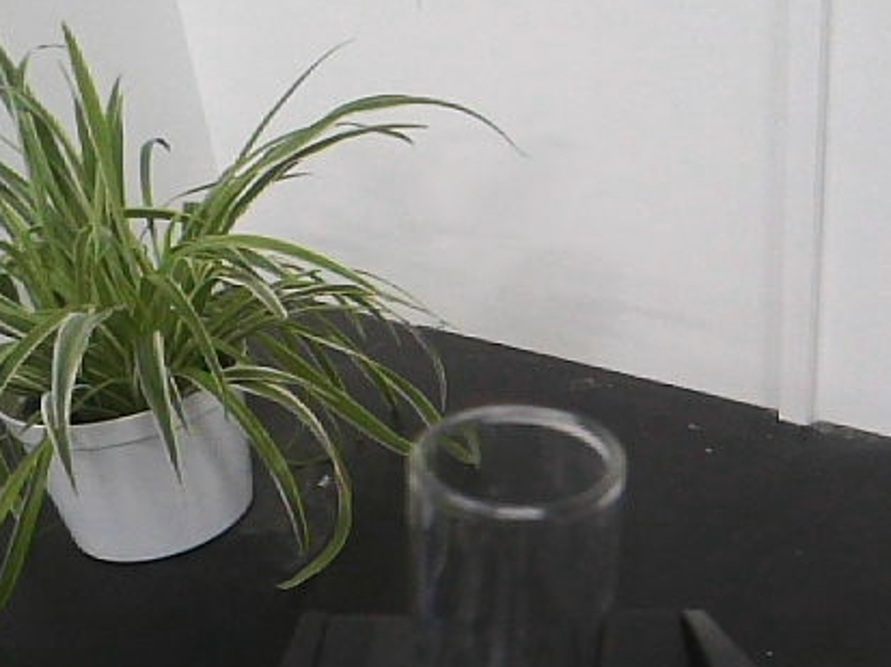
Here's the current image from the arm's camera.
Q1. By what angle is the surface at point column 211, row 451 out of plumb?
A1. 6°

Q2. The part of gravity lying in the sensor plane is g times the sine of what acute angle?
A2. 67°

